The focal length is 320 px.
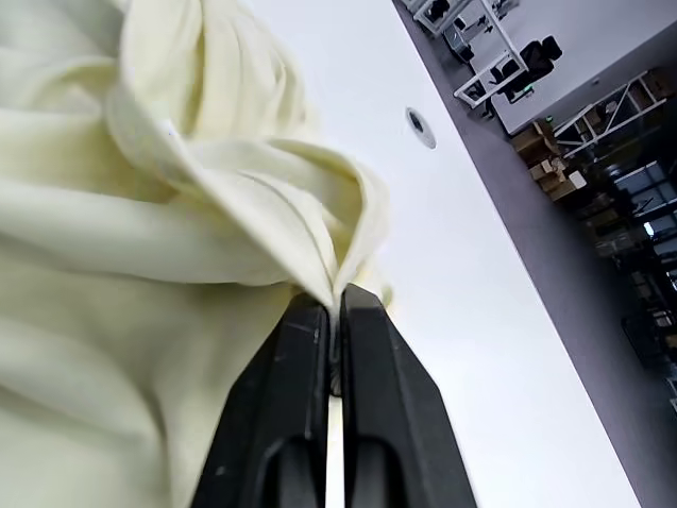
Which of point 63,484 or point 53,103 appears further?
point 53,103

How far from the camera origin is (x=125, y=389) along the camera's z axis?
0.11 meters

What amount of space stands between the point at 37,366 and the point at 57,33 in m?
0.16

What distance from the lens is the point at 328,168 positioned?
0.12m

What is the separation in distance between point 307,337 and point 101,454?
0.10 m

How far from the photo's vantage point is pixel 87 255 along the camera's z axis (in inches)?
4.23

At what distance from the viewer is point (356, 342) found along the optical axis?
6.8 centimetres

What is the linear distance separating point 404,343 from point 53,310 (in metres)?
0.12

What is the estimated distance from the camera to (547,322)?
1.343 ft

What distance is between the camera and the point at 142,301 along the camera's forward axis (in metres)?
0.12

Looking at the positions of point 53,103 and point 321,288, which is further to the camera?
point 53,103

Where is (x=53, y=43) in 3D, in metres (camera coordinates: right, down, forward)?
(-0.132, -0.098, 0.151)

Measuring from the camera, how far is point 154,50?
13.1cm

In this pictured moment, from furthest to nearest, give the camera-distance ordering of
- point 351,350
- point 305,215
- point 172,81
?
point 172,81
point 305,215
point 351,350

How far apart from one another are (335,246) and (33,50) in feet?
0.54

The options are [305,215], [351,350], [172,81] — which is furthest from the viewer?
[172,81]

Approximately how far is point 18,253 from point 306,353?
106 millimetres

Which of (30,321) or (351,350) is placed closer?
(351,350)

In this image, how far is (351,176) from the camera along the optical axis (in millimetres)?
116

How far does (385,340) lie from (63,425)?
113mm

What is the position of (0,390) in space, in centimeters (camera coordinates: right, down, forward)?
(-10.6, 4.3, 9.7)

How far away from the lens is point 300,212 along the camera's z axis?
0.09 metres

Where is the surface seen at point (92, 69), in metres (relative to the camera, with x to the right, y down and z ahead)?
(-0.108, -0.081, 0.145)
